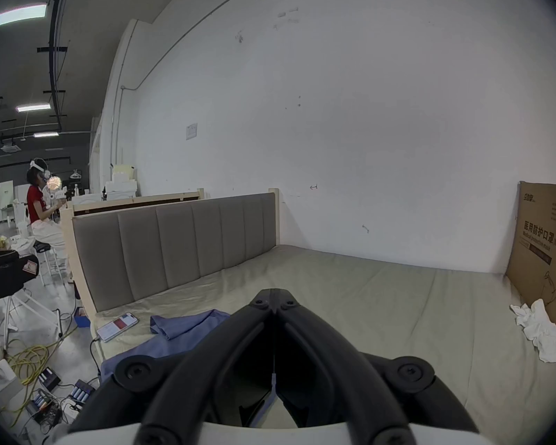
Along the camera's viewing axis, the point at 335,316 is 0.59 m out.
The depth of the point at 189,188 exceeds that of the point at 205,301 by 1.32 m.
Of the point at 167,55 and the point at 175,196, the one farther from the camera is the point at 167,55.
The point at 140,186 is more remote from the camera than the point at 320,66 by 1.98 m.
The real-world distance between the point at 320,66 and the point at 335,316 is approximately 1.37 m.
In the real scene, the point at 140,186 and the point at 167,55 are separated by 2.34 m, point to point.
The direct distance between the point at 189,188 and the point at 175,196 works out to 0.48 m.
